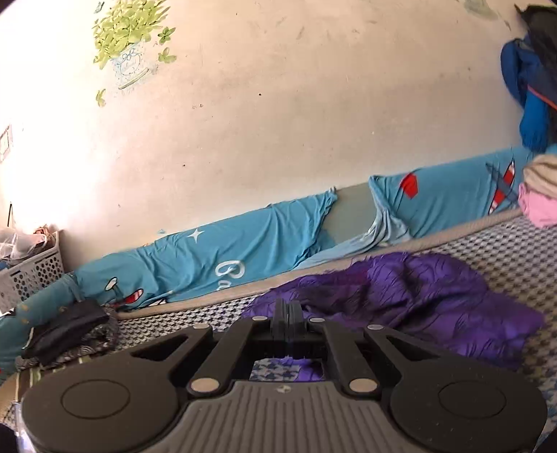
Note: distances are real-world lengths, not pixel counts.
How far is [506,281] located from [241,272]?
0.56 metres

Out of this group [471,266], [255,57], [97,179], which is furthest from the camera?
[97,179]

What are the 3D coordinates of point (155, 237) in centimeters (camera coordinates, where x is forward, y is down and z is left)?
(75.6, 2.8, 37.1)

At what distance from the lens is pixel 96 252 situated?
784mm

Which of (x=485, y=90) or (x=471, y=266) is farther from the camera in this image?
(x=485, y=90)

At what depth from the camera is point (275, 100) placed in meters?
0.66

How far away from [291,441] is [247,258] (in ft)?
1.97

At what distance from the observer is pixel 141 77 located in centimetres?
65.7

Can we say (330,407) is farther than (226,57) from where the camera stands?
No

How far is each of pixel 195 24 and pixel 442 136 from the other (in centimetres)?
79.2

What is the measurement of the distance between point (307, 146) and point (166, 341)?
0.66 metres

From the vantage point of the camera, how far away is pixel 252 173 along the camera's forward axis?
69.9 cm

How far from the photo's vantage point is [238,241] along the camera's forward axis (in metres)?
0.64

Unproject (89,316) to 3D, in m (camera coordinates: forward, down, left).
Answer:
(0.513, 0.210, 0.465)

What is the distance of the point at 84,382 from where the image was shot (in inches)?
1.77

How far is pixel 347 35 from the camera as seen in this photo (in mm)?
599

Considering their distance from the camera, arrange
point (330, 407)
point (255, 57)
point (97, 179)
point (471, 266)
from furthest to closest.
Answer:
point (97, 179) > point (255, 57) > point (471, 266) > point (330, 407)

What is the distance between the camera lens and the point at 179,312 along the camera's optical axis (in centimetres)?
60.9

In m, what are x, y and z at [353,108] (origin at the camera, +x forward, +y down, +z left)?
(0.645, -0.314, -0.195)

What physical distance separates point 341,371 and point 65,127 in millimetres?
1093

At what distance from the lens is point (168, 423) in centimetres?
3.9

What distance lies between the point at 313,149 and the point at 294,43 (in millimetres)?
311
